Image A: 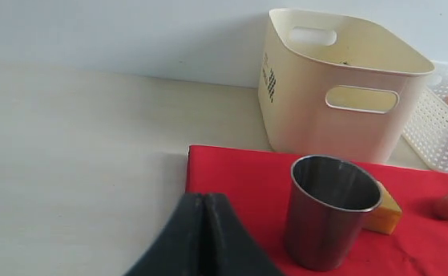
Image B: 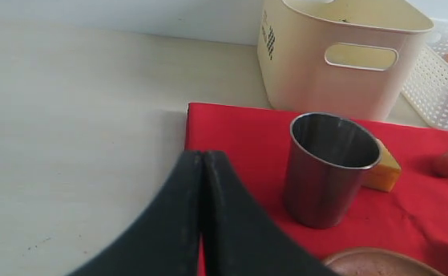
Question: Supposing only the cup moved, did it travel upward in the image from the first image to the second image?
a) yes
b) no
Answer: a

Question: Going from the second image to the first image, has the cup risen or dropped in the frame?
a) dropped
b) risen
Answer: a

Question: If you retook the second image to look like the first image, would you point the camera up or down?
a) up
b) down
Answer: a

